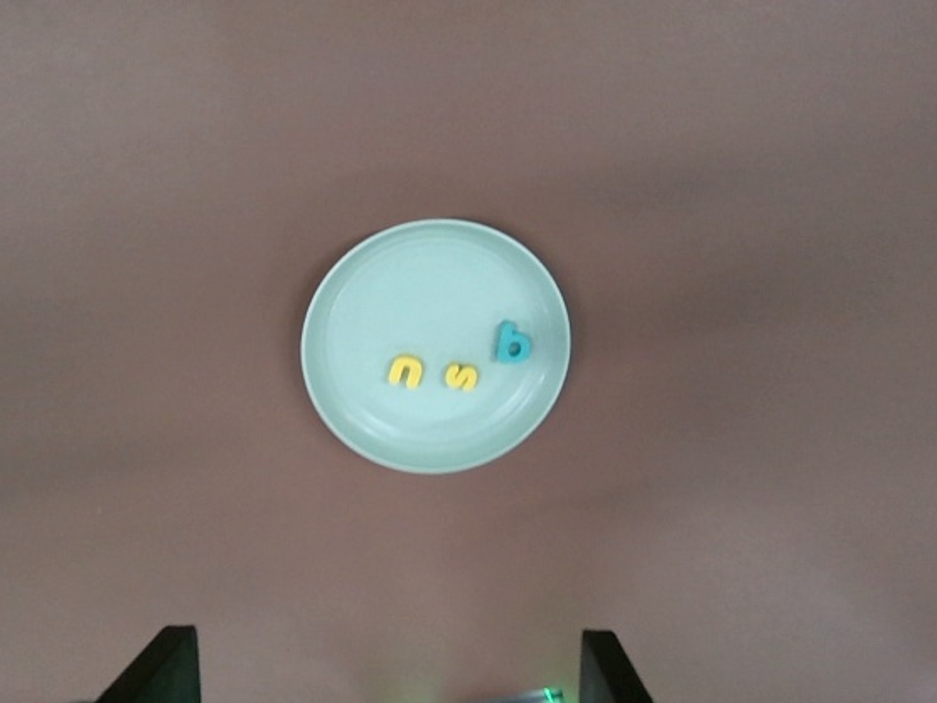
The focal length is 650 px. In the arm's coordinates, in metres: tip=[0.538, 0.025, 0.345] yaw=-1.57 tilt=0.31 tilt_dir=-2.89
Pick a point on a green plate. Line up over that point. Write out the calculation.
Green plate: at (401, 279)
Spot straight below the gripper: (379, 298)
Offset right in the picture: about 0.017 m
Offset up in the picture: about 0.014 m
Picture right, in the arm's axes = (cos(yaw), sin(yaw)) = (cos(-1.57), sin(-1.57)) = (0.001, -1.000)
Picture up, in the arm's axes = (-sin(yaw), cos(yaw)) = (1.000, 0.001)
Move = offset right * picture right + offset up * picture up = 0.017 * (0.001, -1.000) + 0.014 * (1.000, 0.001) = (0.014, -0.017) m
Target = tip + move = (0.538, 0.025) + (0.014, -0.017) = (0.552, 0.008) m
Length of the move = sqrt(0.014^2 + (-0.017)^2) = 0.022 m
Lined up before the move (within 0.02 m)? 0.022 >= 0.02, so no
